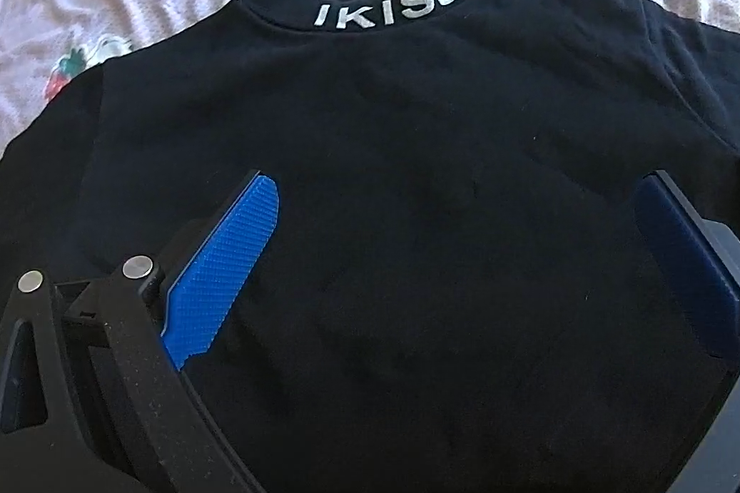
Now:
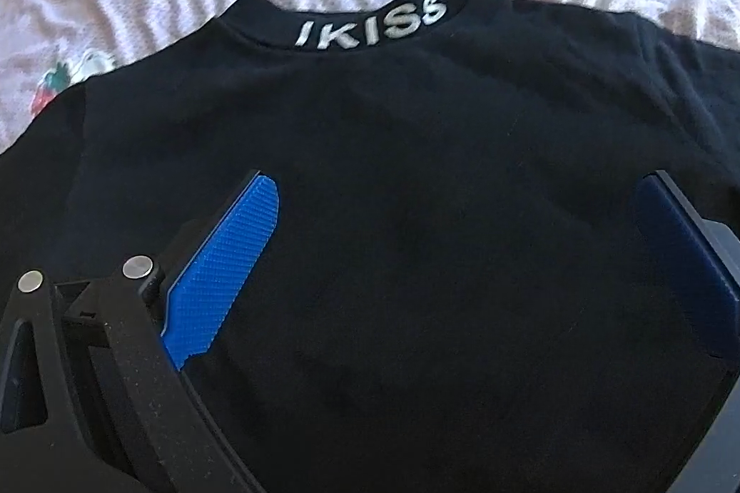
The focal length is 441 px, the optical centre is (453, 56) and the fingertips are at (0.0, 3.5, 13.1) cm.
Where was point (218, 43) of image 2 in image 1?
[236, 26]
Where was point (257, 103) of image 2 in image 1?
[276, 83]
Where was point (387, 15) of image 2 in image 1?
out of view
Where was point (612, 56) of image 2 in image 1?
[620, 37]
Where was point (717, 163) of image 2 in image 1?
[723, 139]
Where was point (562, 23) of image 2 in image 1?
[572, 6]
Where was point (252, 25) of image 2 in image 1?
[270, 7]
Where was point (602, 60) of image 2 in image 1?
[610, 40]
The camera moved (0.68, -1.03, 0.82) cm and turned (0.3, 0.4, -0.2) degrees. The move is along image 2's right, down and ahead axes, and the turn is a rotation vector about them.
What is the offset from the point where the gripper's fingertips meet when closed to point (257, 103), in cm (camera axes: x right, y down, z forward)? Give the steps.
Same point in image 1: (276, 83)
Lens distortion: too large to triangulate
Depth by eye: about 22.2 cm
Right of the camera: about -10.7 cm
Down from the camera: about 2.6 cm
Offset = (right, down, depth) - fingertips = (-10.7, 2.6, 22.2) - (0.0, 3.5, 13.1) = (-10.7, -0.9, 9.1) cm
Between the fingers? no
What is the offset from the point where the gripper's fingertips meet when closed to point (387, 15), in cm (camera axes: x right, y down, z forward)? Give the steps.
Same point in image 1: out of view, so can't triangulate
Depth by eye: about 26.4 cm
Right of the camera = (x - centre x) * depth / focal length = (387 - 453) * 26.4 / 441 = -4.0 cm
Down from the camera = (y - centre y) * depth / focal length = (15 - 56) * 26.4 / 441 = -2.5 cm
Offset = (right, down, depth) - fingertips = (-4.0, -2.5, 26.4) - (0.0, 3.5, 13.1) = (-4.0, -6.0, 13.3) cm
Between the fingers? no
